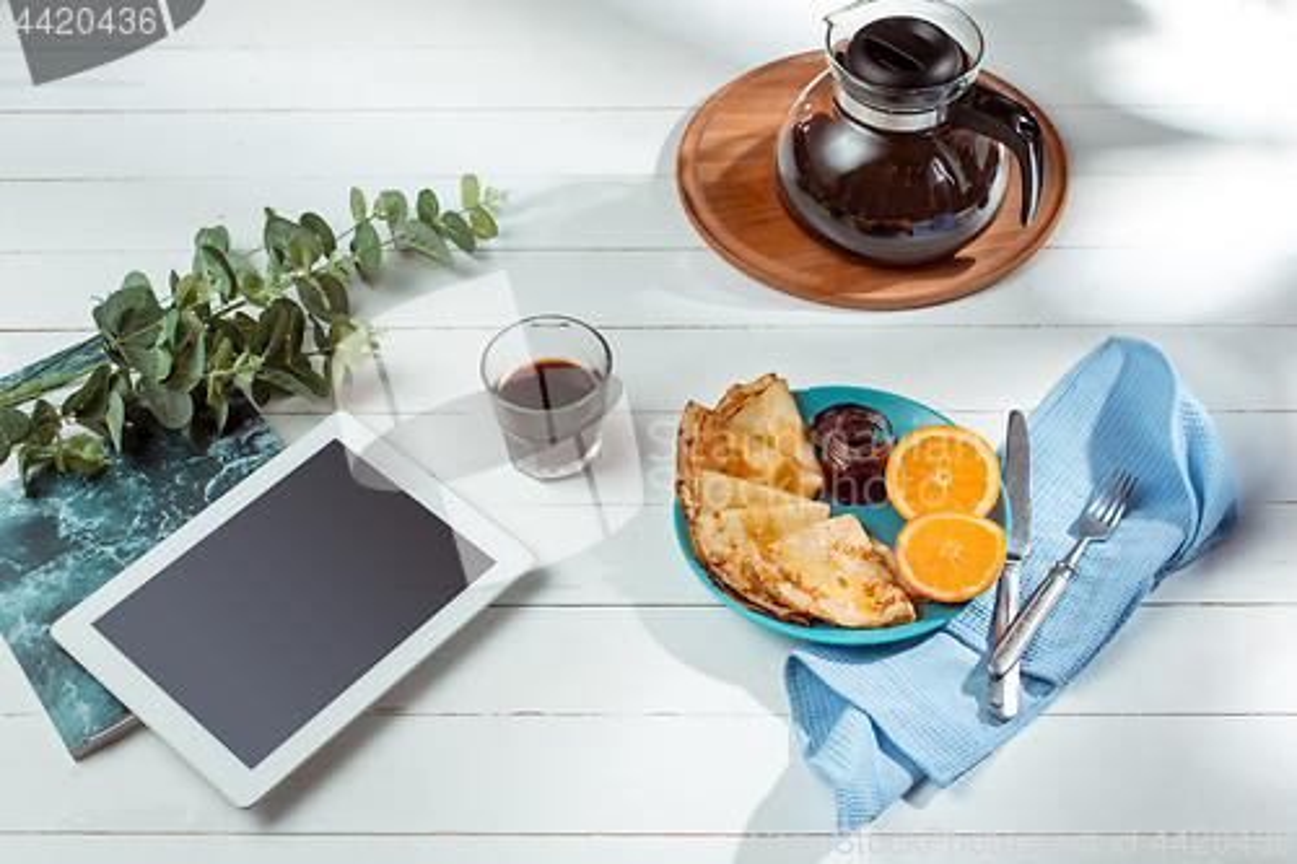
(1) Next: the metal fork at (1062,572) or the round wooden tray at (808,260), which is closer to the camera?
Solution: The metal fork is nearer.
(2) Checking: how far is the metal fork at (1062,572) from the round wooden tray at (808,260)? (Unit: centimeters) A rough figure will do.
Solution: The distance is about 31 centimeters.
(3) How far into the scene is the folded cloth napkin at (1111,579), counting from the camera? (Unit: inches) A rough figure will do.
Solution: Somewhere near 37 inches.
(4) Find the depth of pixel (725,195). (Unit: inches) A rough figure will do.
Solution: Looks like 46 inches.
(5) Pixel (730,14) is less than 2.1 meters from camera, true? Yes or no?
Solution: Yes.
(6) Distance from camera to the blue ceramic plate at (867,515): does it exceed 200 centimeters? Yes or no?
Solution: No.
